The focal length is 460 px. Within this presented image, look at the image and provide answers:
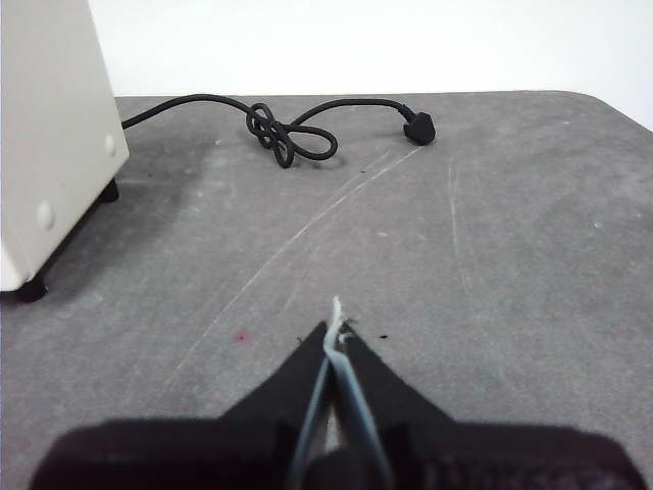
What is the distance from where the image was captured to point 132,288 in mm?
328

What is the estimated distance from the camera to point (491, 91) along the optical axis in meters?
0.719

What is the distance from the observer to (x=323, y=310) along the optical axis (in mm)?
307

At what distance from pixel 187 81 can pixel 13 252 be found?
51.2cm

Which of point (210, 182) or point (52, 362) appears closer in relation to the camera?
point (52, 362)

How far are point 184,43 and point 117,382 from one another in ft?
1.876

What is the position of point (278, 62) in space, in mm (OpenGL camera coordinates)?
(-85, 273, -696)

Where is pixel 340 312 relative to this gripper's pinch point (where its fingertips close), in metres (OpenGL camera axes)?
(0.004, -0.020, -0.167)

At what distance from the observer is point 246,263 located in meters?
0.351

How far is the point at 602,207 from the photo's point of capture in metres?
0.415

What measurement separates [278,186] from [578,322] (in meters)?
0.290

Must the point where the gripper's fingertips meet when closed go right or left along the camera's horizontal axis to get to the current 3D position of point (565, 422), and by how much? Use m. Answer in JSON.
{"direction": "right", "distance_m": 0.118}

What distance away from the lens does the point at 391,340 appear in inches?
11.17

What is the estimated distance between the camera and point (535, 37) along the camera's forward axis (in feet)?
2.186

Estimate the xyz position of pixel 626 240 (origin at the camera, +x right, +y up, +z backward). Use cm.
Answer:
(23.5, 0.2, -37.1)

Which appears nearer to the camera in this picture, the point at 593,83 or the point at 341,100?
the point at 341,100

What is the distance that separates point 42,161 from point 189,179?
0.177 metres

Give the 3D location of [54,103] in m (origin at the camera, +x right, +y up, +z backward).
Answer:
(-0.192, 0.096, -0.317)

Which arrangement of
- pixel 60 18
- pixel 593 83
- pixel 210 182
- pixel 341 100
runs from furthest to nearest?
pixel 593 83 > pixel 341 100 > pixel 210 182 > pixel 60 18

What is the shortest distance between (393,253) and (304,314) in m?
0.096

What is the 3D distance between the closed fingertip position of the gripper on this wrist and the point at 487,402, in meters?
0.150

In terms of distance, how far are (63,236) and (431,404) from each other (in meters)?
0.321

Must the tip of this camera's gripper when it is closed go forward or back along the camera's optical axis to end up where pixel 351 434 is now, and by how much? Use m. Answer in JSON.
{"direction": "back", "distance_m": 0.039}

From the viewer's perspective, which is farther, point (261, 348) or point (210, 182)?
point (210, 182)

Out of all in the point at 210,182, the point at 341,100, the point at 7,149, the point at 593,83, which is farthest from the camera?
the point at 593,83

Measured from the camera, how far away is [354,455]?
9.3 cm

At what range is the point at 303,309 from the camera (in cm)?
30.7
